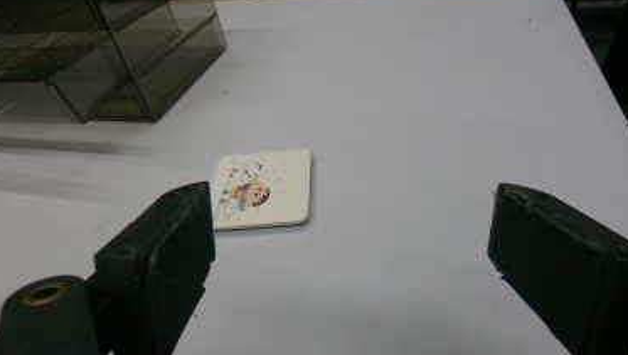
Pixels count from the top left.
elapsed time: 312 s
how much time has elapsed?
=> 312 s
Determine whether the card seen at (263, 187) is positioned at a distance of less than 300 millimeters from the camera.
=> Yes
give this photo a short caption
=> gripper reaching over a pale tabletop
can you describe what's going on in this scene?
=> two dark gripper fingers are held open over a pale table. a flat, whitish square with a cartoon print lies near the left finger, and a see-through smoky organizer sits at the upper left. the rest of the tabletop is mostly clear.
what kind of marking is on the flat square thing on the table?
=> it has a small cartoon-style picture of a dark-haired figure printed on it.
